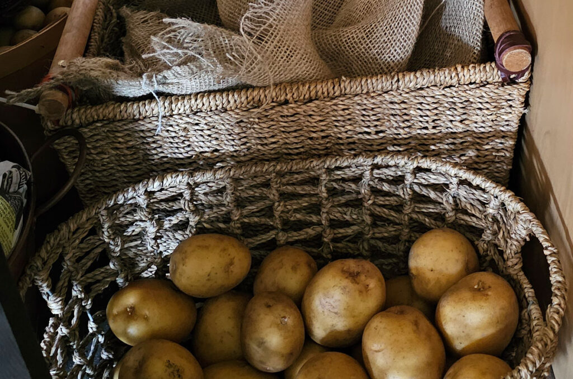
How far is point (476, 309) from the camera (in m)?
0.595
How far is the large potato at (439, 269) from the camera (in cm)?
66.2
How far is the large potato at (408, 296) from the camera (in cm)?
70.1
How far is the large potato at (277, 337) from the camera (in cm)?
61.8
